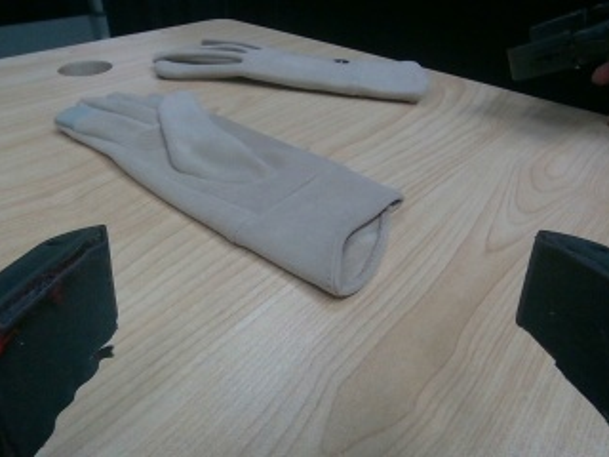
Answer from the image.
**the depth at the point at column 446, row 244?**
The point at column 446, row 244 sits 0.207 m from the camera.

**Which of the point at column 509, row 178 and the point at column 337, row 400 is the camera farther from?**
In this photo, of the point at column 509, row 178 and the point at column 337, row 400, the more distant one is the point at column 509, row 178.

**Find the depth of the point at column 141, row 107.**
The scene depth at the point at column 141, row 107 is 0.284 m.

**For the point at column 257, row 94 and the point at column 263, row 183, whose distance to the camera is larger?**
Seen from the camera, of the point at column 257, row 94 and the point at column 263, row 183 the further one is the point at column 257, row 94.

**Can you estimate how far the point at column 263, row 183 is from the point at column 257, row 94?**
From the point at column 257, row 94 to the point at column 263, row 183 it is 0.144 m.

